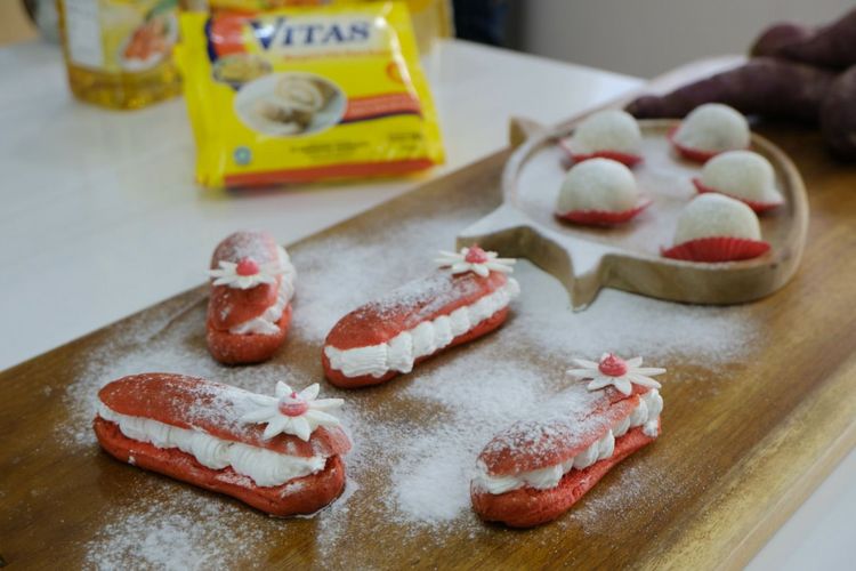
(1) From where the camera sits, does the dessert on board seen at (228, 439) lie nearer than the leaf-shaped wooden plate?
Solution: yep
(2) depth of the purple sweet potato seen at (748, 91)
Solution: 103.2 cm
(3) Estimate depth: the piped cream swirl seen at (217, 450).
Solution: 67.3 cm
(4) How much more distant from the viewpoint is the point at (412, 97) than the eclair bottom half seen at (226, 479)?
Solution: 30.3 cm
